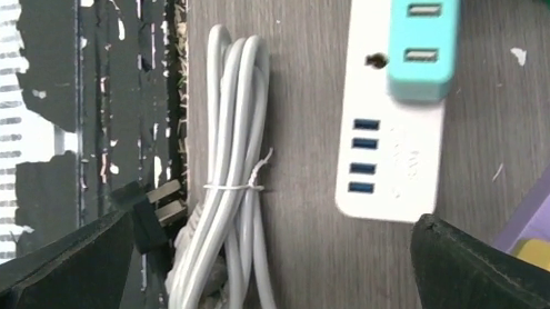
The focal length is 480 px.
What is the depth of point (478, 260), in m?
0.101
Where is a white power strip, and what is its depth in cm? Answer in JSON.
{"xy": [389, 131], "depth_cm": 23.8}
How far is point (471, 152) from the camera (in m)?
0.261
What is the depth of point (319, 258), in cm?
27.1
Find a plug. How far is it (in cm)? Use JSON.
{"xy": [426, 3], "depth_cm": 19.6}
